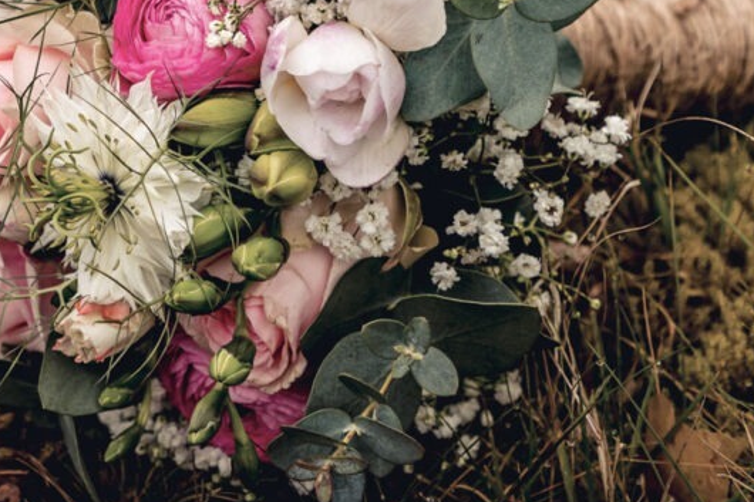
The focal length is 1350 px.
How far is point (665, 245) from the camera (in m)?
0.559
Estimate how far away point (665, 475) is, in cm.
49.9
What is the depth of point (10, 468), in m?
0.505
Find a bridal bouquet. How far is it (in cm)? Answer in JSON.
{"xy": [242, 90], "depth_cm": 43.0}
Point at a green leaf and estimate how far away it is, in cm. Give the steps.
Position in the image: (477, 329)
Opposite edges: (393, 307), (532, 344)
Size in pixels = √((532 − 393)² + (344 − 307)²) = 144 px
Physical size ≈ 4.6 cm
Depth = focal length × physical size / size in pixels = 1350 × 4.6 / 144 = 43.1 cm
